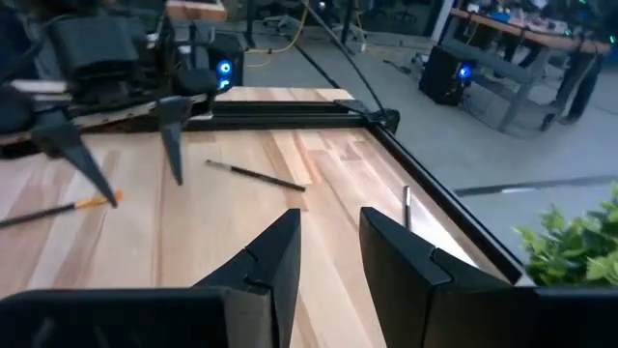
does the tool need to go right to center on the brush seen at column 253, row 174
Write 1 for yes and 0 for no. 0
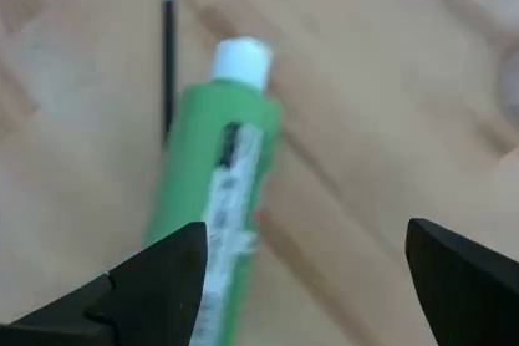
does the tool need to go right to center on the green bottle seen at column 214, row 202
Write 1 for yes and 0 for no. 0
